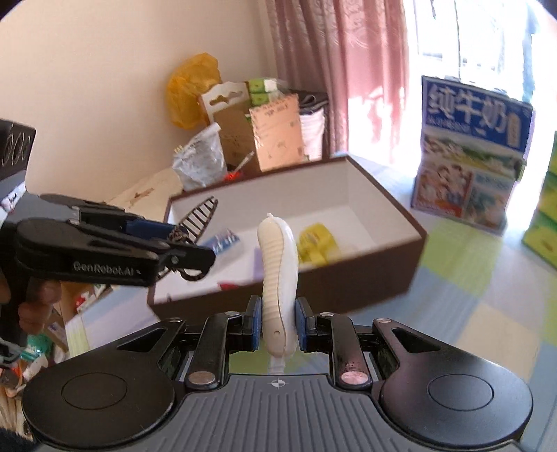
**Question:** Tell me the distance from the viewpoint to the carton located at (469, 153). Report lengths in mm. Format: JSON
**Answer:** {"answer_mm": 350}

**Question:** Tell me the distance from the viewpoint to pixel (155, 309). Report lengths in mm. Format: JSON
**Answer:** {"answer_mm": 261}

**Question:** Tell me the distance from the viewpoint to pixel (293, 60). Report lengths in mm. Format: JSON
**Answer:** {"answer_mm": 1569}

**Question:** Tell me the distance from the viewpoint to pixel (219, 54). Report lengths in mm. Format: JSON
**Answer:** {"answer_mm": 1465}

